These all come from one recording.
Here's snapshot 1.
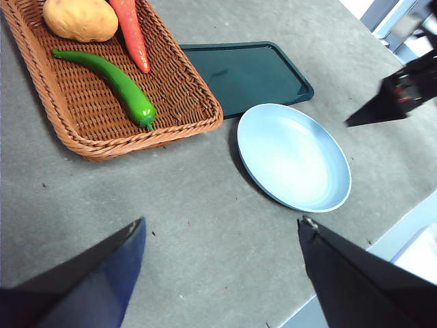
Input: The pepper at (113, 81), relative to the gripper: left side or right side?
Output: Left.
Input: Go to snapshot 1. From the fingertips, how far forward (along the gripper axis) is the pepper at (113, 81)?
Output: 28.8 cm.
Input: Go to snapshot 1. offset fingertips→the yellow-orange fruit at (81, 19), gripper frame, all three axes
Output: Left: 18.3 cm / up: 10.6 cm / forward: 32.4 cm.
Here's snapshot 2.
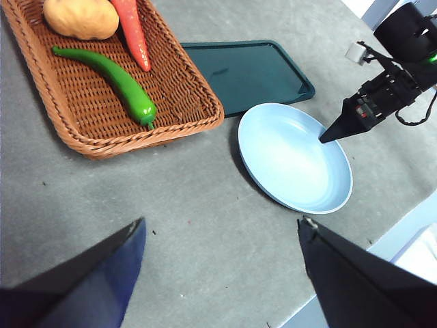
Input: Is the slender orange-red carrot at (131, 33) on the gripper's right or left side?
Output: Left.
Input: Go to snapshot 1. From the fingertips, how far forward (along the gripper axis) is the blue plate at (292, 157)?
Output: 35.5 cm.
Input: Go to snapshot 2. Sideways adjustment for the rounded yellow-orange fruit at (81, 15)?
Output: Left: 18.1 cm.
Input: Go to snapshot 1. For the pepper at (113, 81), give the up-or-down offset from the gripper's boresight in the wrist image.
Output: Up: 3.3 cm.
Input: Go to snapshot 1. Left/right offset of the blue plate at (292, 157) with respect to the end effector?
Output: Right: 11.2 cm.
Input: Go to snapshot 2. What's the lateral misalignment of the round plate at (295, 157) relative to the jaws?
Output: Right: 11.5 cm.
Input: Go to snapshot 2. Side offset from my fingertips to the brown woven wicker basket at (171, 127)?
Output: Left: 5.8 cm.
